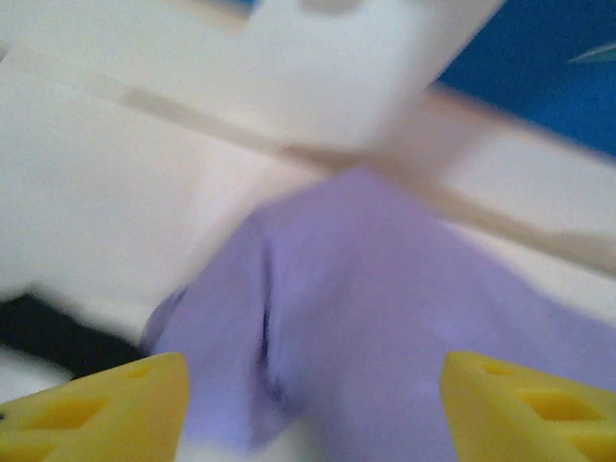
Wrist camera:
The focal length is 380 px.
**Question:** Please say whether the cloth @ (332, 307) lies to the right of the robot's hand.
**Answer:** yep

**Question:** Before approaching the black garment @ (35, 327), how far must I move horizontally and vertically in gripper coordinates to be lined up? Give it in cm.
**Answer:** 16.6 cm to the left, 7.8 cm down

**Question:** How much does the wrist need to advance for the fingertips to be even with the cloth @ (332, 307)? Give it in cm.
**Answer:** roughly 18.8 cm

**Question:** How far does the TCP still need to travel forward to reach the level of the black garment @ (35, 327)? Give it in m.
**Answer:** roughly 0.107 m

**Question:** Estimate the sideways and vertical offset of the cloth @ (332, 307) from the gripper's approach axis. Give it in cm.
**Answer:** 1.7 cm to the right, 12.3 cm down

